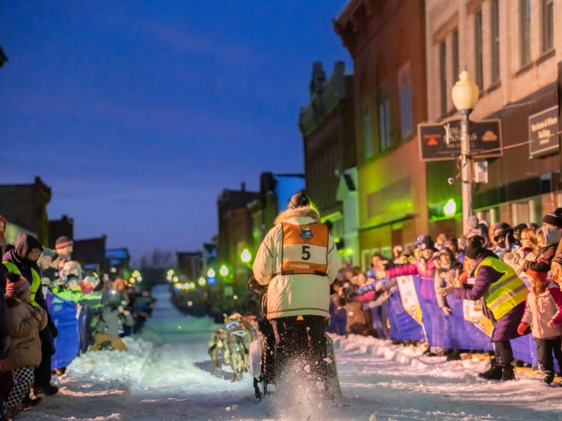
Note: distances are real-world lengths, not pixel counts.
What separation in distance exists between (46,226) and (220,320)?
30.1m

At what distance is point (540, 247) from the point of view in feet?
36.1

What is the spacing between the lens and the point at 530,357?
11220 mm

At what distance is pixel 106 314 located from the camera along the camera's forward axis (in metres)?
17.0

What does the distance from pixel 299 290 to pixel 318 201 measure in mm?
38152

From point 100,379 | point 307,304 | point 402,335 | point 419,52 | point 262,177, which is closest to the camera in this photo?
point 307,304

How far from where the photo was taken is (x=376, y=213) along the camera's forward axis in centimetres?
3311

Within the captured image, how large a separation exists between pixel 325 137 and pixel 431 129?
996 inches

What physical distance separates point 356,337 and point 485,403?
10086mm

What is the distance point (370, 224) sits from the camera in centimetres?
3433

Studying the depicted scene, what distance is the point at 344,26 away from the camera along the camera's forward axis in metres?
35.6

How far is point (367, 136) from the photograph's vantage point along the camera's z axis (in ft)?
115

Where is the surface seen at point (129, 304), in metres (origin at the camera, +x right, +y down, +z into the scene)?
(-4.66, 2.91, 28.21)

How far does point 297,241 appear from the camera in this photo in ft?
27.7

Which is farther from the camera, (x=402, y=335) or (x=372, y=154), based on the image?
(x=372, y=154)

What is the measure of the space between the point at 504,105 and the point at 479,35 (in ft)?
11.0

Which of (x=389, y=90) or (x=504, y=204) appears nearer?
(x=504, y=204)

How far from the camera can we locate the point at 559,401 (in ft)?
28.5

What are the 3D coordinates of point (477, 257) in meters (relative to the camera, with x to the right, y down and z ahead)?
(2.41, 0.58, 11.22)

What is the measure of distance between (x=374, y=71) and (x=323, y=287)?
82.6 feet

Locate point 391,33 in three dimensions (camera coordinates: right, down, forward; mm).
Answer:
(3656, -5861, 30233)

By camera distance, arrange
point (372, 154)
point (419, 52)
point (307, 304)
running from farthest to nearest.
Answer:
point (372, 154) > point (419, 52) > point (307, 304)
